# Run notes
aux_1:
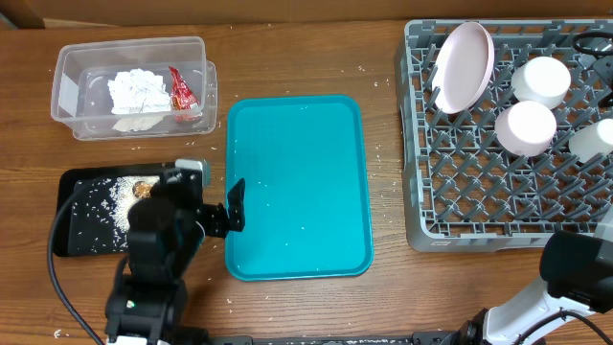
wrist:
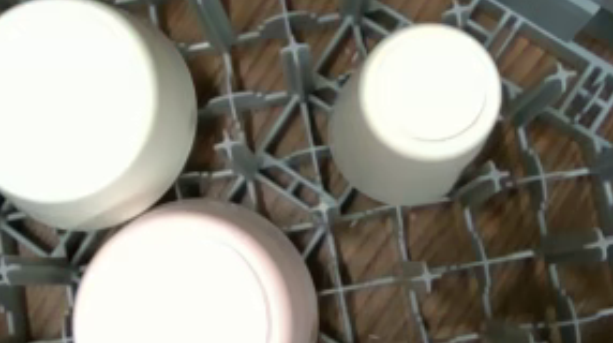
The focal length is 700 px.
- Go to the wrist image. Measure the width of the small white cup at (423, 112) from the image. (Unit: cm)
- 5.9 cm.
